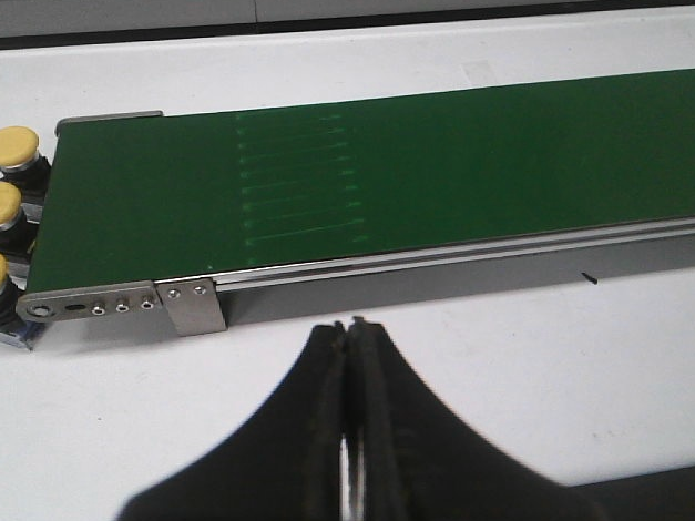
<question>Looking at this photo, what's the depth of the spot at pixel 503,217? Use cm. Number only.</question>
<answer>37</answer>
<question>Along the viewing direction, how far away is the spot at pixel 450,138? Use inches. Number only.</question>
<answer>16</answer>
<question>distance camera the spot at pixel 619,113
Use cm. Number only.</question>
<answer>43</answer>
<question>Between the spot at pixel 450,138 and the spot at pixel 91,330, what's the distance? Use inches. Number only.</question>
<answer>12</answer>
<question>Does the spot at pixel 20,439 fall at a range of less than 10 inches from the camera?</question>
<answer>nope</answer>
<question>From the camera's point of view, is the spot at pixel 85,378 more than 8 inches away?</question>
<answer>yep</answer>
